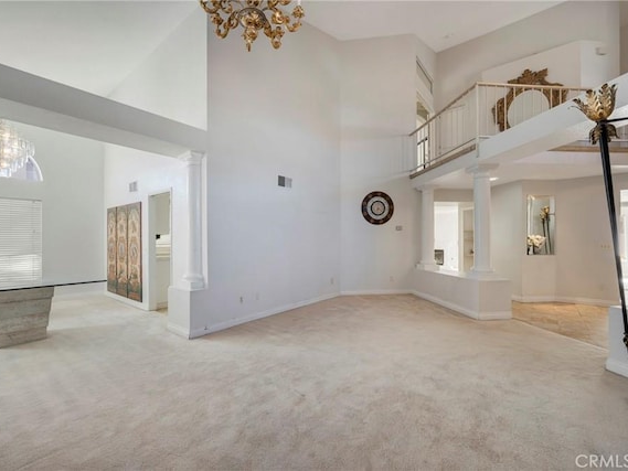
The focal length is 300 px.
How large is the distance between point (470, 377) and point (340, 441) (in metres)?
1.51

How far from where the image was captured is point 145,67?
5237 millimetres

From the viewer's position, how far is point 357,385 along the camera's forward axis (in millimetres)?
2573

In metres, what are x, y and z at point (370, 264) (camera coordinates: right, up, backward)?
(1.23, -0.64, -6.76)

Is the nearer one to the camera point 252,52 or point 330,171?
point 252,52

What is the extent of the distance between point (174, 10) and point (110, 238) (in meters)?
4.70

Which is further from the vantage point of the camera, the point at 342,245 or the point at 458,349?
the point at 342,245

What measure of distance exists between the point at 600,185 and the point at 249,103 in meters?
6.93

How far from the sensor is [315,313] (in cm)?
501

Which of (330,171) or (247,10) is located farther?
(330,171)

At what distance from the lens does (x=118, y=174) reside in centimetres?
629

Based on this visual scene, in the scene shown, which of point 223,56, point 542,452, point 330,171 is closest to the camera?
point 542,452

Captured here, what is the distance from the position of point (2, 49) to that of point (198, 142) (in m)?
3.47

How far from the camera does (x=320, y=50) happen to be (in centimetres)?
623

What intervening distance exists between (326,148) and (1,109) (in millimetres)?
4937

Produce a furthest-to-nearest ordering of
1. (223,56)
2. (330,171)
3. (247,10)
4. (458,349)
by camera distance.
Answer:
(330,171) → (223,56) → (458,349) → (247,10)

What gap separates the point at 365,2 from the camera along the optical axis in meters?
5.65

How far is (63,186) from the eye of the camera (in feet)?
20.9

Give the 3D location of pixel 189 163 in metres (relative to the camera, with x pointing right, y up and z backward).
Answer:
(-1.66, 0.95, -3.93)

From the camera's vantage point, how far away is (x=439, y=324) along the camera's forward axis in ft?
14.5

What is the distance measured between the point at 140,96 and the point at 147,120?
9.08 ft

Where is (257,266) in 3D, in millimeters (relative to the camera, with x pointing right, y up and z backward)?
(-898, -487, -4707)

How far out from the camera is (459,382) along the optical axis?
8.71ft
